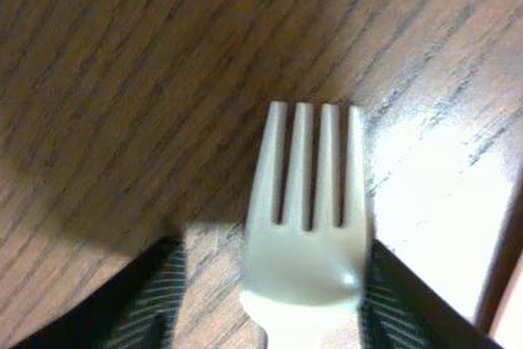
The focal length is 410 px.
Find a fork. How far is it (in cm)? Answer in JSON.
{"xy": [303, 261], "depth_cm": 8.6}
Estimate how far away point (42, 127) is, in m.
0.09
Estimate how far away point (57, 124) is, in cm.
8.5
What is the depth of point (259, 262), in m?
0.09
